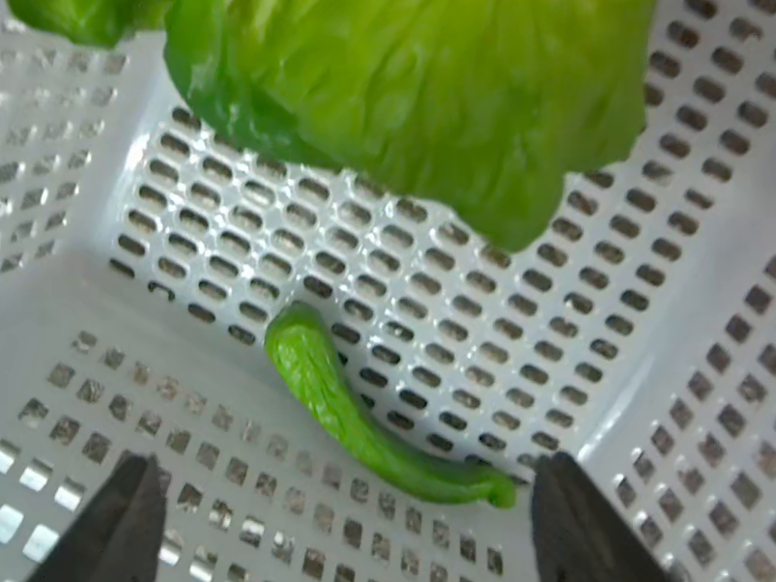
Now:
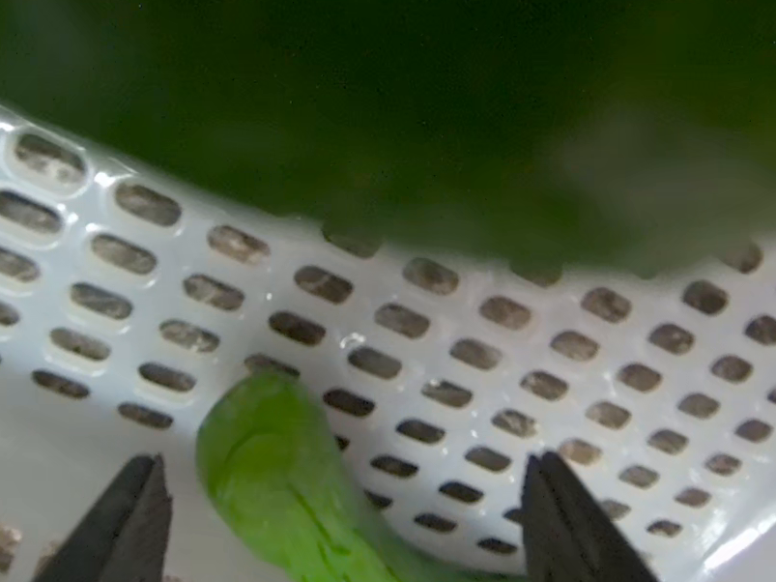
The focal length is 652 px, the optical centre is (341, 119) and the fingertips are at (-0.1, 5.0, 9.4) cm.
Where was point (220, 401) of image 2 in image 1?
[274, 320]
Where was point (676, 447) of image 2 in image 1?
[555, 355]
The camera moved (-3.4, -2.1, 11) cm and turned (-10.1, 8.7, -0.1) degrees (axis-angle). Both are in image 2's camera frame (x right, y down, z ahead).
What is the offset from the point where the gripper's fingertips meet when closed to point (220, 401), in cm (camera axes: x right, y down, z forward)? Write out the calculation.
Match in image 1: (274, 320)
Lens distortion: small
With the camera's turn undone = (274, 320) rotated by (10.1, -8.7, 0.1) degrees = (176, 203)
Disparity in y = 203 - 401 = -198 px
Pixels from centre = 203 - 119 = 84 px
Depth = (focal length · move down - pixels from centre · move ahead) / disparity = (652 · (-2.1) - 84 · 11) / (-198) = (-1369.2 - 924) / (-198) = -2293.2 / (-198) = 11.6 cm
Right of the camera ≈ -2.1 cm
Down from the camera ≈ 4.7 cm
Offset = (right, down, depth) - fingertips = (-2.1, 4.7, 11.6) - (-0.1, 5.0, 9.4) = (-2.0, -0.3, 2.2) cm
Between the fingers? no
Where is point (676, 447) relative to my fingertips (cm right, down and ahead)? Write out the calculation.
Match in image 1: (555, 355)
Lens distortion: small
With the camera's turn undone = (555, 355) rotated by (10.1, -8.7, 0.1) degrees = (442, 226)
Disparity in x = 442 - 676 = -234 px
Pixels from centre = 442 - 341 = 101 px
Depth = (focal length · move right - pixels from centre · move ahead) / disparity = (652 · (-3.4) - 101 · 11) / (-234) = (-2216.8 - 1111) / (-234) = -3327.8 / (-234) = 14.2 cm
Right of the camera ≈ 7.3 cm
Down from the camera ≈ 6.7 cm
Offset = (right, down, depth) - fingertips = (7.3, 6.7, 14.2) - (-0.1, 5.0, 9.4) = (7.4, 1.7, 4.8) cm
Between the fingers? no
